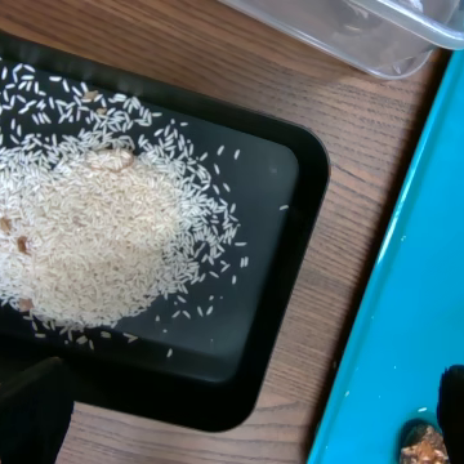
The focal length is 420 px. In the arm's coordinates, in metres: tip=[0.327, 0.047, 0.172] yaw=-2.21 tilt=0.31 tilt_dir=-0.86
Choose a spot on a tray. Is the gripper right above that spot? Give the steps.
Tray: pixel (192, 388)
Spot straight below the gripper: (237, 245)
Gap right in the picture ≈ -0.031 m
Gap up in the picture ≈ -0.098 m
Picture right, in the arm's axes = (cos(yaw), sin(yaw)) = (cos(-2.21), sin(-2.21)) = (-0.597, -0.803)
Picture up, in the arm's axes = (-sin(yaw), cos(yaw)) = (0.803, -0.597)
Move = gap right · picture right + gap up · picture up = -0.031 · (-0.597, -0.803) + (-0.098) · (0.803, -0.597) = (-0.060, 0.083) m
Goal = tip + move = (0.327, 0.047) + (-0.060, 0.083) = (0.267, 0.130) m
Length of the move = √((-0.060)² + 0.083²) = 0.102 m
Lined up (within 0.02 m)? 0.102 ≥ 0.02, so no
